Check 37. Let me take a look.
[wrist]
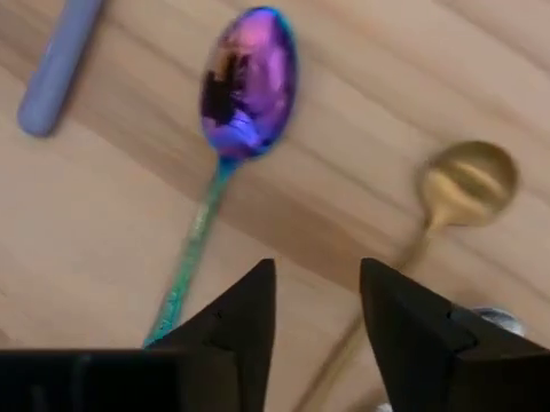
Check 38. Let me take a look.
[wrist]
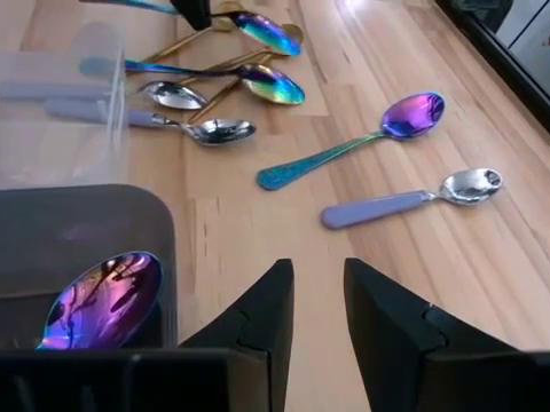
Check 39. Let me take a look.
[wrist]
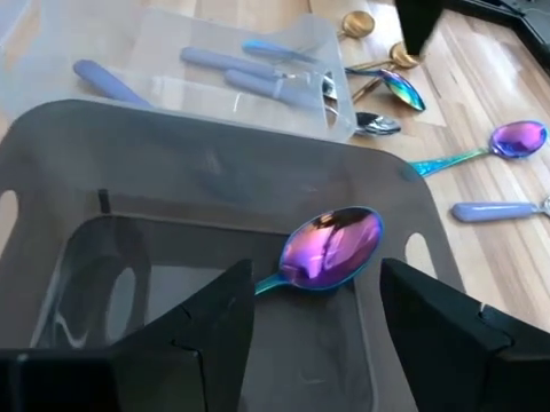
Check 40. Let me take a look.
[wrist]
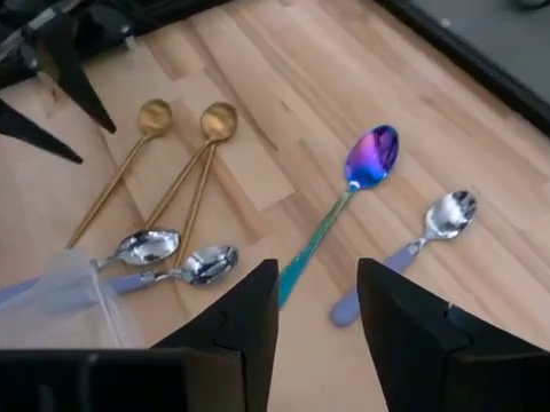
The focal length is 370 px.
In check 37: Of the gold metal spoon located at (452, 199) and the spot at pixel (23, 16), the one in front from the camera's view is the gold metal spoon located at (452, 199).
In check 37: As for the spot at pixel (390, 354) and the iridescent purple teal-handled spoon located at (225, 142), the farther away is the iridescent purple teal-handled spoon located at (225, 142).
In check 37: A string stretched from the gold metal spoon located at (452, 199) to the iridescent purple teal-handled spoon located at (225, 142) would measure 0.105 m.
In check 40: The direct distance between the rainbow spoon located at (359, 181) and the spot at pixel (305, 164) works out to 0.057 m.
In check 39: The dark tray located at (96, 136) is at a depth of 0.180 m.
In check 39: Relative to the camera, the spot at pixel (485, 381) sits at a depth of 0.060 m.
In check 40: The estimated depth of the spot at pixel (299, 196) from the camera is 0.350 m.
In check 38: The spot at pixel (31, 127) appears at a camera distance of 0.282 m.
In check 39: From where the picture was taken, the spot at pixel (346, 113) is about 0.220 m away.
